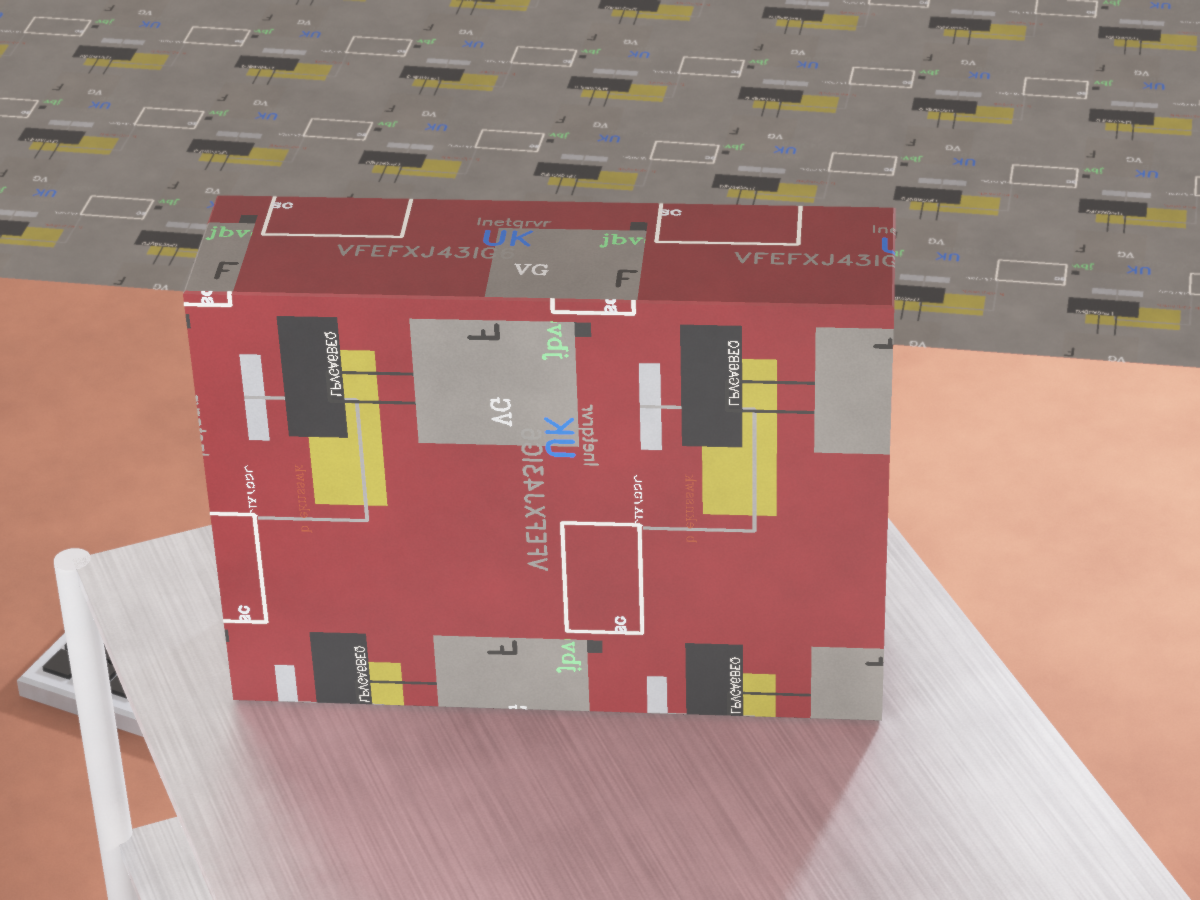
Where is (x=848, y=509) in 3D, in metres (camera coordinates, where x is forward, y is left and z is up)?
(1.068, -0.083, -0.020)

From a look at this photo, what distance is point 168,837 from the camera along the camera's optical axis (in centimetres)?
129.0

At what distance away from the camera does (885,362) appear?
103.2cm

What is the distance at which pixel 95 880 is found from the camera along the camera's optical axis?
1485 mm

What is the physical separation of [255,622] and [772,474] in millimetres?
194

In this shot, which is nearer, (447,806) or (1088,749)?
(447,806)

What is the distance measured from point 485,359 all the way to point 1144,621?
0.667 metres

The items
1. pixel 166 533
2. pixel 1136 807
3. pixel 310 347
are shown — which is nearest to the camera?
pixel 310 347

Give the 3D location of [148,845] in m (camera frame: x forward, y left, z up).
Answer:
(1.286, 0.183, -0.160)

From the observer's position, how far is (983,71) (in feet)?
12.152

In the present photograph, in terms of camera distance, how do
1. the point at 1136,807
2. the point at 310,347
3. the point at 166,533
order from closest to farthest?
the point at 310,347
the point at 1136,807
the point at 166,533

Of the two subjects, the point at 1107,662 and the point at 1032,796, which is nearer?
the point at 1032,796

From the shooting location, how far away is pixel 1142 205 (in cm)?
345.0

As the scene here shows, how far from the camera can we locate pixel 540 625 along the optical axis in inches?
43.60

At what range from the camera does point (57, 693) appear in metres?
1.579

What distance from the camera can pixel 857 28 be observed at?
3.799 metres

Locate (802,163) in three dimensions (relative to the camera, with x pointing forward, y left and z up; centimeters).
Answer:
(354.3, -22.6, 32.0)

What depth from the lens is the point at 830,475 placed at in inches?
41.73

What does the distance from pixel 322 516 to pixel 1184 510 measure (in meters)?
0.732

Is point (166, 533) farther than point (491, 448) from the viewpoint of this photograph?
Yes

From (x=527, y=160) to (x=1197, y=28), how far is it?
0.837m

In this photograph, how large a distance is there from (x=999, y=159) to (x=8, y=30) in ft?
4.002

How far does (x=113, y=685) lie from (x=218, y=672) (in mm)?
435
